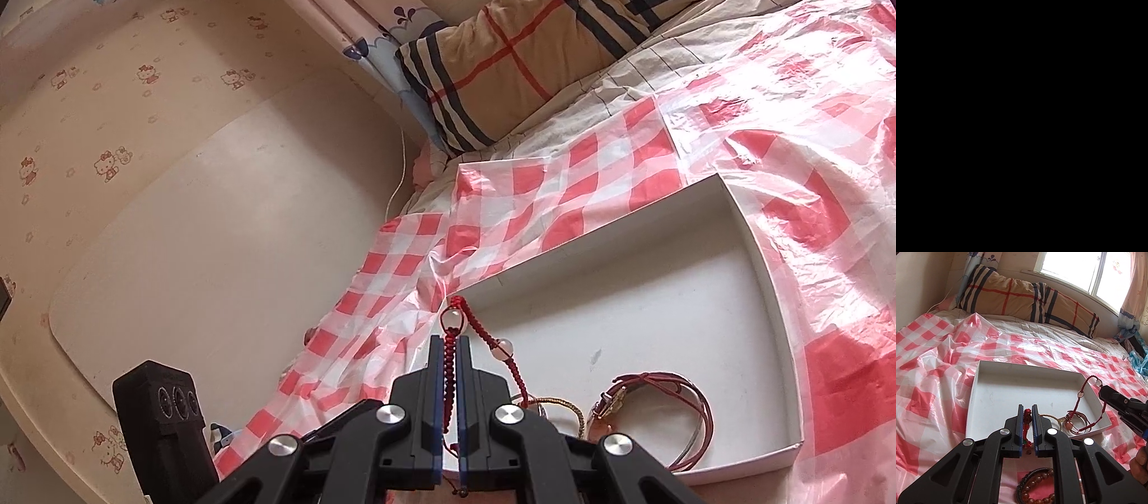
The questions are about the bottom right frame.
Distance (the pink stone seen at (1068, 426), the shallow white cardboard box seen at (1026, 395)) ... 0.110 m
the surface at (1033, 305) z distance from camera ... 0.733 m
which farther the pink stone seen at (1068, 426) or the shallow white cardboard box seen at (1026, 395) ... the shallow white cardboard box
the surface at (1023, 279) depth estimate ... 0.737 m
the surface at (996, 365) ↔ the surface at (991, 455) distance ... 0.229 m
